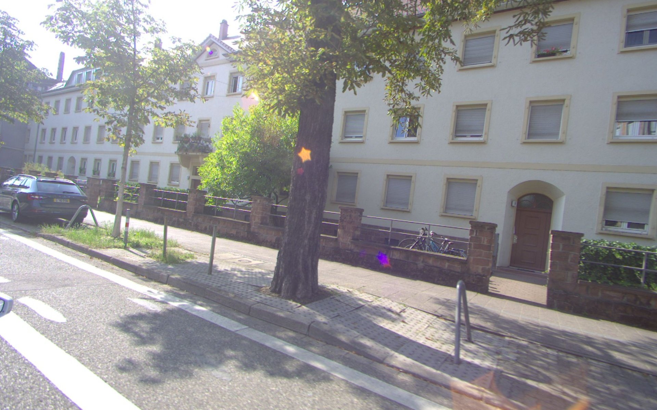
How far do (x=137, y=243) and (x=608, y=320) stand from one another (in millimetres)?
10396

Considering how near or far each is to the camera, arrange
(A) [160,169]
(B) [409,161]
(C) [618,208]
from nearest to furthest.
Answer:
(C) [618,208] < (B) [409,161] < (A) [160,169]

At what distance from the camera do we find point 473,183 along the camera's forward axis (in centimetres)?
1388

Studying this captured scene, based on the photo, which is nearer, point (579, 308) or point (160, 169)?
point (579, 308)

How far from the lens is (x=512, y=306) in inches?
270

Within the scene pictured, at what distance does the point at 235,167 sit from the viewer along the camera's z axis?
14.2m

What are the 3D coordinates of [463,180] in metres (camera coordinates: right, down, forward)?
(5.57, -1.37, 14.06)

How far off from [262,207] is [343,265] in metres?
3.84

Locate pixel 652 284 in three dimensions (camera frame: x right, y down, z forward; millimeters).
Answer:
(6338, 1326, 6631)

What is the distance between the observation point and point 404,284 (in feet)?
25.3

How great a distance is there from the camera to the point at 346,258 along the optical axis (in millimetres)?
9648

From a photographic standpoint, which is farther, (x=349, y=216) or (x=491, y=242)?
(x=349, y=216)

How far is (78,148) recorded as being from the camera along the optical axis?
33.0 meters

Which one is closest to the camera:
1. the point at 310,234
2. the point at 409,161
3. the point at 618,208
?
the point at 310,234

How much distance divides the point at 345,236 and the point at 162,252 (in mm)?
4787

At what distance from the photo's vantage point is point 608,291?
6.66m

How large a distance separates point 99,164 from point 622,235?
3743cm

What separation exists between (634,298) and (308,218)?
6.46 m

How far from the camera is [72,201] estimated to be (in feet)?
35.6

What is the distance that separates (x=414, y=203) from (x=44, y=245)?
12.7 meters

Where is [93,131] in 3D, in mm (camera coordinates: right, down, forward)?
(-22107, -7459, 31558)

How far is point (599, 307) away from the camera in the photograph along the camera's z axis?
261 inches
